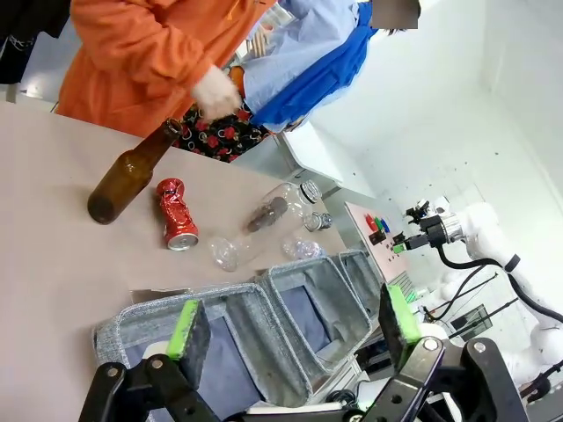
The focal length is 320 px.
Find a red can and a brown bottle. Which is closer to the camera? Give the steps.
Red can: pixel (176, 214), depth ≈ 50.8 cm
Brown bottle: pixel (131, 177), depth ≈ 36.8 cm
Compare the depths: 36.8 < 50.8
Closer: brown bottle
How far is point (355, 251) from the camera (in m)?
1.032
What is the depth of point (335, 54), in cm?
109.1
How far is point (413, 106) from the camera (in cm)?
310.5
